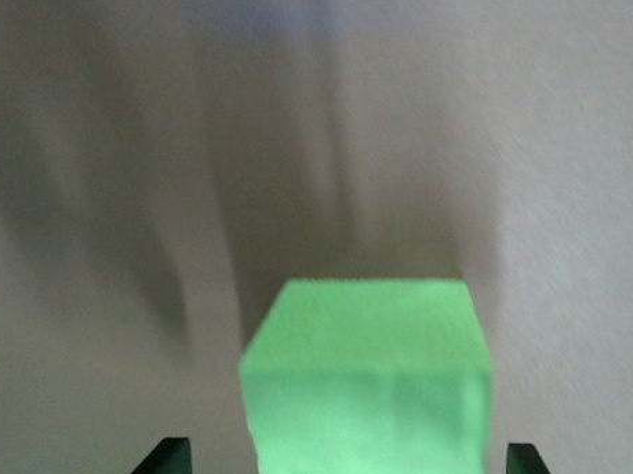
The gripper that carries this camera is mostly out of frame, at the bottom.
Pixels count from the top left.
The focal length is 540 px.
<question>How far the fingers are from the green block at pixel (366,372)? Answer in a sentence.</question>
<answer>The green block at pixel (366,372) sits 5.3 cm from the gripper's fingertips.</answer>
